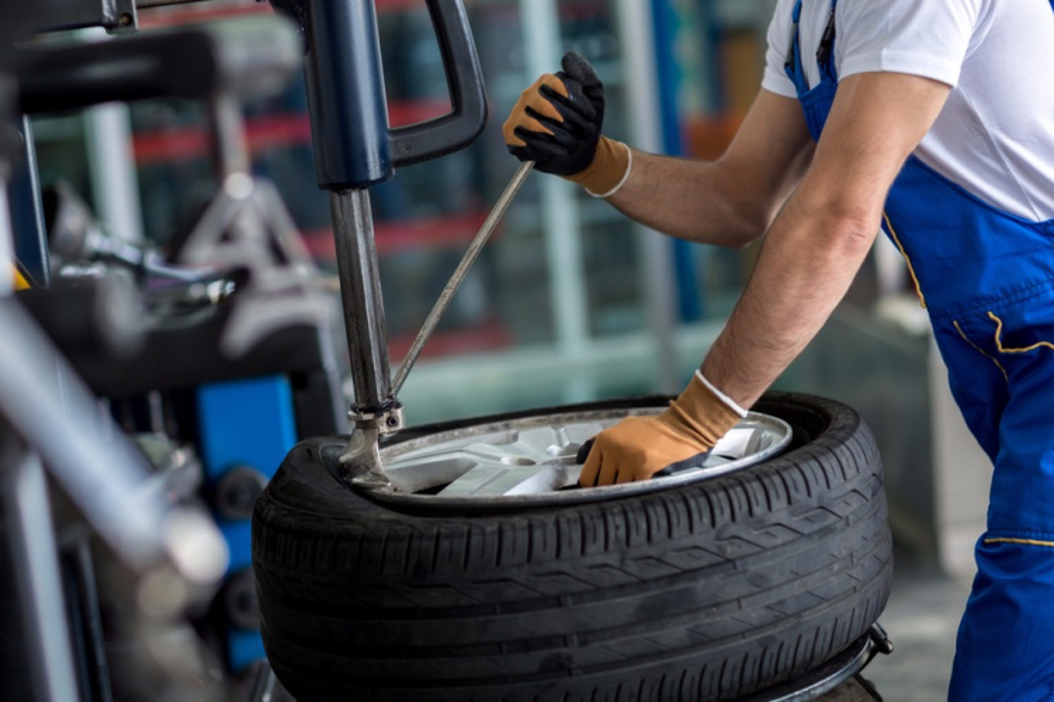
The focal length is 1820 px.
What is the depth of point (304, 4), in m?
1.54
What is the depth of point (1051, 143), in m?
1.80
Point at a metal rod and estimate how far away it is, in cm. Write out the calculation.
Pixel: (460, 274)
Edge pixels: (392, 392), (527, 162)
Apparent span = sqrt((527 - 392)^2 + (392 - 162)^2) = 267 px
True span ≈ 26.0 cm
Distance = focal length * true span / apparent span = 1820 * 26.0 / 267 = 177.2 cm
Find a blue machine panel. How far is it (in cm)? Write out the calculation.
Pixel: (241, 447)
Edge pixels: (238, 669), (246, 382)
Apparent span = sqrt((246 - 238)^2 + (669 - 382)^2) = 287 px
True span ≈ 38.7 cm
Distance = focal length * true span / apparent span = 1820 * 38.7 / 287 = 245.4 cm
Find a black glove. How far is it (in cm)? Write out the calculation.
Pixel: (560, 120)
Edge pixels: (537, 167), (586, 61)
Apparent span = sqrt((586 - 537)^2 + (167 - 61)^2) = 117 px
True span ≈ 12.6 cm
Distance = focal length * true span / apparent span = 1820 * 12.6 / 117 = 196.0 cm
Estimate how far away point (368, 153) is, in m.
1.56
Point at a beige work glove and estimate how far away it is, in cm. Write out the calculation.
Pixel: (661, 438)
Edge pixels: (579, 478), (735, 405)
Apparent span = sqrt((735 - 579)^2 + (478 - 405)^2) = 172 px
True span ≈ 15.8 cm
Distance = focal length * true span / apparent span = 1820 * 15.8 / 172 = 167.2 cm
